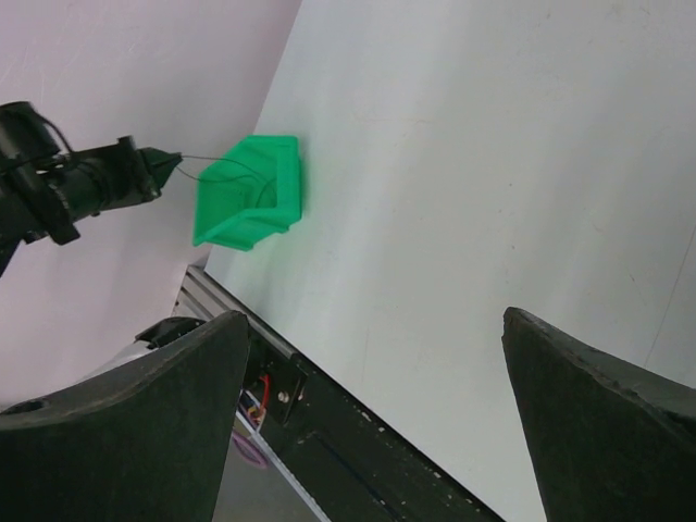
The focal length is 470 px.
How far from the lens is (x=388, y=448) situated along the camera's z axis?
0.457 m

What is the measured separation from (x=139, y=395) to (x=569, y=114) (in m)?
0.413

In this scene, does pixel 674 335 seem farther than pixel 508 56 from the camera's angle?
No

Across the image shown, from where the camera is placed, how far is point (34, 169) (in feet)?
1.507

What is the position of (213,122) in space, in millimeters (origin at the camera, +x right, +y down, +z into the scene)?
(-231, -240, 825)

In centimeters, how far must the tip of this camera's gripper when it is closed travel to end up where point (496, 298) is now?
28.8

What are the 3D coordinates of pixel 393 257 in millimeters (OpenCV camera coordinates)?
(50, -4, 511)

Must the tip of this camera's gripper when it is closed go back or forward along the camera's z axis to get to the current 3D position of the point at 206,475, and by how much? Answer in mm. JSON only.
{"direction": "back", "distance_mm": 35}

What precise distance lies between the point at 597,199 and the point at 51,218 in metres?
0.496

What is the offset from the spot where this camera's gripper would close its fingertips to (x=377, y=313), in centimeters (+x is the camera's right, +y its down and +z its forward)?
(2.4, 4.0, 36.0)

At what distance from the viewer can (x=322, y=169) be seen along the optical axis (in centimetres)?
64.0

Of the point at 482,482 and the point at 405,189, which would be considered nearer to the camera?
the point at 482,482

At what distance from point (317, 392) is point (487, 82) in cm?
38.7

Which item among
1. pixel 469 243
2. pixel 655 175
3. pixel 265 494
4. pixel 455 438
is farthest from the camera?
pixel 265 494

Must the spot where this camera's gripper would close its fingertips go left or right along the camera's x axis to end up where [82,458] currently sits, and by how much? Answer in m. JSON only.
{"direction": "left", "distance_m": 0.046}

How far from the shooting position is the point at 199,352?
0.359 ft

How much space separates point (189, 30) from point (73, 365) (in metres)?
0.588

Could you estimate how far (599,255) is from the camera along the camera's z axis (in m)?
0.351

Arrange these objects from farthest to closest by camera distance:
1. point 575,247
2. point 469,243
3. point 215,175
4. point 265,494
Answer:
1. point 215,175
2. point 265,494
3. point 469,243
4. point 575,247

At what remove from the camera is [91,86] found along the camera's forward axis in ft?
2.308

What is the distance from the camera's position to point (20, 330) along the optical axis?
75.1cm

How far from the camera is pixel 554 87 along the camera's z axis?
409 mm

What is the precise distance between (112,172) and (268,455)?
1.260 feet

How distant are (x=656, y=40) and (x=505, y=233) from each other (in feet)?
0.626

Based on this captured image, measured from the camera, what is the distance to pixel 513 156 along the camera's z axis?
42.6 centimetres

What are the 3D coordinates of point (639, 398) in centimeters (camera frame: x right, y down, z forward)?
(4.9, 2.3, 7.4)

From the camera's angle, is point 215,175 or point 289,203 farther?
point 215,175
